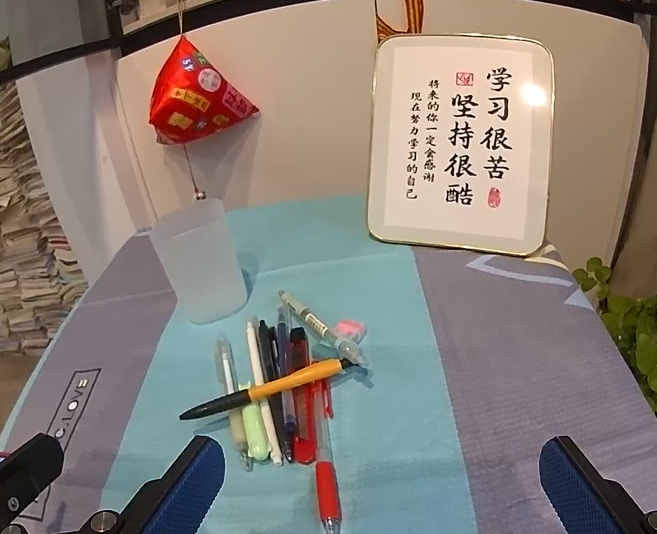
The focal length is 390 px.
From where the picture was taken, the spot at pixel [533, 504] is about 6.4 in away.
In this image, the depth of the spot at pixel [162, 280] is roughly 17.2 in.
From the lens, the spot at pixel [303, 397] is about 10.1 in away.
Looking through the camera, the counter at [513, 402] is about 8.9 in away.
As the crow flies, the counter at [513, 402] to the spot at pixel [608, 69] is 27.6 in.
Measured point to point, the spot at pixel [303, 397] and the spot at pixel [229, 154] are 23.8 in apart.
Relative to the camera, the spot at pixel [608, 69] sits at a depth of 20.9 in.
